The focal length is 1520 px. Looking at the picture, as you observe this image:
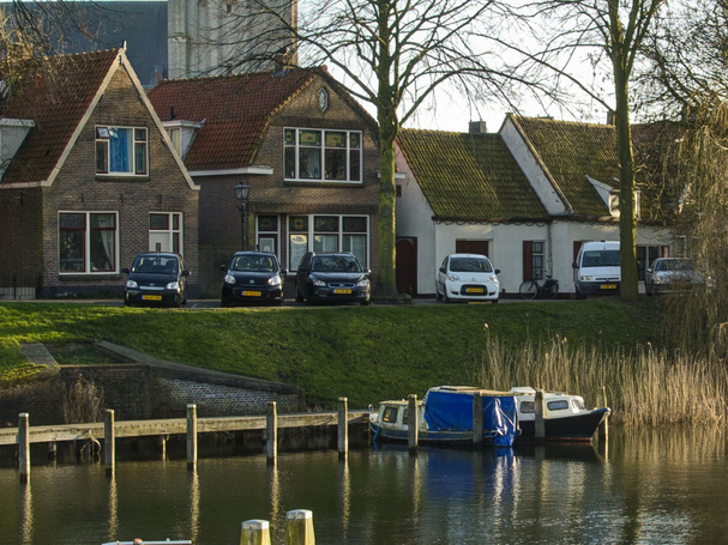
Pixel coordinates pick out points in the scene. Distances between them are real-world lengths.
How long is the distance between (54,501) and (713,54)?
24044 mm

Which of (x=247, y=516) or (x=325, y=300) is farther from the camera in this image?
(x=325, y=300)

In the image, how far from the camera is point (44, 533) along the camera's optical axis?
81.0 feet

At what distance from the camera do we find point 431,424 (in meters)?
35.8

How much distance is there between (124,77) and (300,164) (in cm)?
711

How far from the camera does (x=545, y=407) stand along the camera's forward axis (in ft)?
119

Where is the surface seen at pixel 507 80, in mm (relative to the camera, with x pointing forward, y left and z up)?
(43980, -4191, 5587)

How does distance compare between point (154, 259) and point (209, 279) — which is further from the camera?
point (209, 279)

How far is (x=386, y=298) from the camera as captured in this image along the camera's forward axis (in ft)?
156

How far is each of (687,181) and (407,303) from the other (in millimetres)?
9883

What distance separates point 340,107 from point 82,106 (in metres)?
9.75

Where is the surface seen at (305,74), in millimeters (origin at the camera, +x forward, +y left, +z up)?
(55301, 2083, 7149)

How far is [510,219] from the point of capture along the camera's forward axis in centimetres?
5806

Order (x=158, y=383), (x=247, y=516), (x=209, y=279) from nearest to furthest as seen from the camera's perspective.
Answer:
(x=247, y=516), (x=158, y=383), (x=209, y=279)

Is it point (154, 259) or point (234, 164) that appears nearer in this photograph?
point (154, 259)

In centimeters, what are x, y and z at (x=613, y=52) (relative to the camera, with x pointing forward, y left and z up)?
(4662, -774, 686)

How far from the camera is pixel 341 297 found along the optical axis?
45.4m

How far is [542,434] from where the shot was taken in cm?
3628

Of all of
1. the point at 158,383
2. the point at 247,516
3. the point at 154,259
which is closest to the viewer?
the point at 247,516

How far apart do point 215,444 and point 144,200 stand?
58.9 ft

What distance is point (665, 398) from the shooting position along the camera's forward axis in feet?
126

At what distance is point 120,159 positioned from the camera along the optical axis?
51160 millimetres

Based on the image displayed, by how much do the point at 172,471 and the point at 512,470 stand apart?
7154mm
